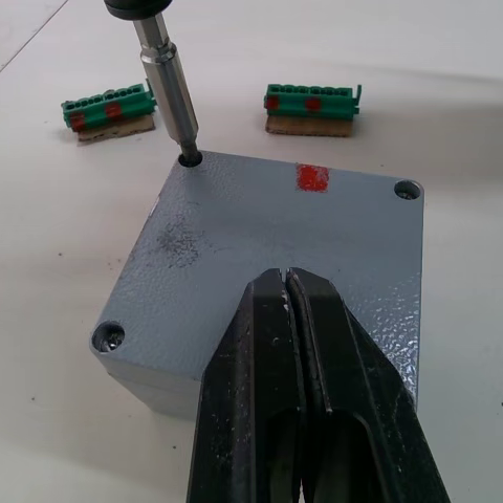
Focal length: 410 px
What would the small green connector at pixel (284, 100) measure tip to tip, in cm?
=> 4.8
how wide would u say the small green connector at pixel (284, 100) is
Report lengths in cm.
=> 1.5
